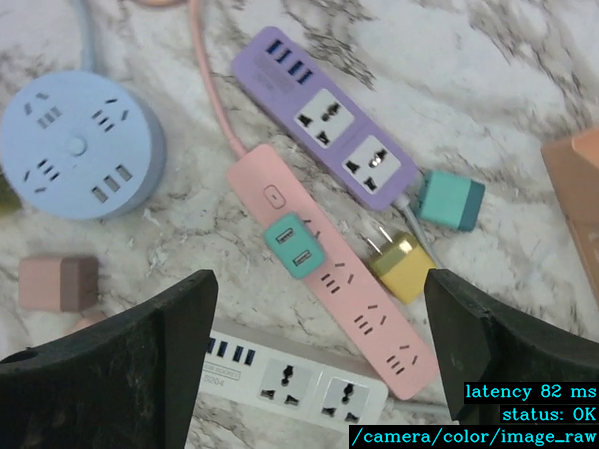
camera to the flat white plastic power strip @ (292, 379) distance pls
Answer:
31.4 cm
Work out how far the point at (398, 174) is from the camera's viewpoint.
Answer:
30.4 cm
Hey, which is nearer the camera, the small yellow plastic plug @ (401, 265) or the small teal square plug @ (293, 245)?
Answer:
the small teal square plug
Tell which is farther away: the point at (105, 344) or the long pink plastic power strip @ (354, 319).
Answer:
the long pink plastic power strip @ (354, 319)
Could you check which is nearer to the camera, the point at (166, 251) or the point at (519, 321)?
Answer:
the point at (519, 321)
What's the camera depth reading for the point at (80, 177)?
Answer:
31.2 cm
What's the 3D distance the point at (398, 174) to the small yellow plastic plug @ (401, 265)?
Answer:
7.0 cm
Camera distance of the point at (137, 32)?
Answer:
33.5 cm
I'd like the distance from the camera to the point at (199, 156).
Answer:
33.8 cm
